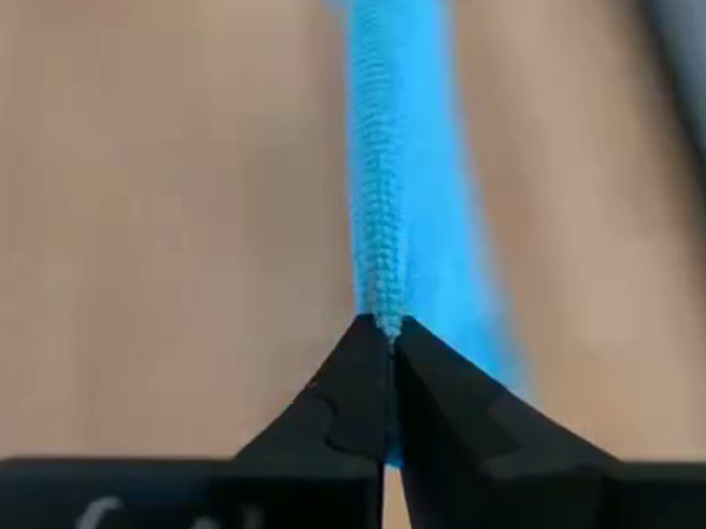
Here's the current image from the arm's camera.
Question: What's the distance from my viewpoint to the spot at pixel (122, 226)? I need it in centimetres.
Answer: Approximately 30.3cm

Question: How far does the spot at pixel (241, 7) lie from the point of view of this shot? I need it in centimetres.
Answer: Approximately 35.9cm

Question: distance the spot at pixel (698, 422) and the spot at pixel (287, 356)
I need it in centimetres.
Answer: Approximately 24.5cm

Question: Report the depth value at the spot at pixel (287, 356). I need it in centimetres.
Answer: Approximately 30.2cm

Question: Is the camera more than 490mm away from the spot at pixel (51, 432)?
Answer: Nope

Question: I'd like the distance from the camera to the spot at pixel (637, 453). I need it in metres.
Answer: Approximately 0.327m

